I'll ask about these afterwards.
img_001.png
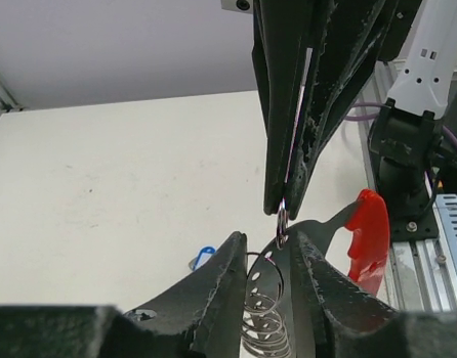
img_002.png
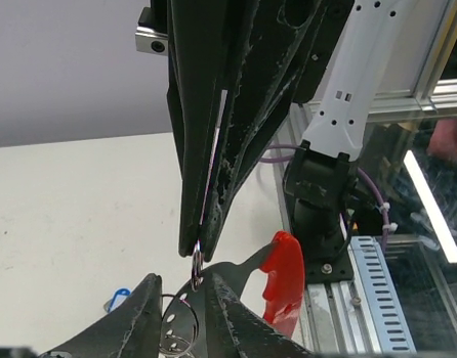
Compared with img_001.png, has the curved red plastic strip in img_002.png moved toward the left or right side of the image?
left
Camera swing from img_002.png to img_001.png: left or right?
left
